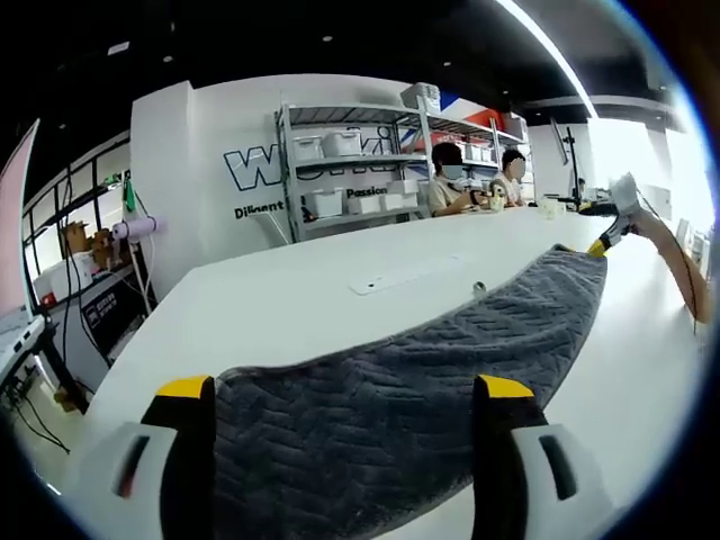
* **farther of point (277, 336) and the grey towel seen at (416, 371):** Point (277, 336)
* **range to point (322, 345):** 26.6 centimeters
* **camera-to-point (476, 150) distance:** 326.8 centimeters
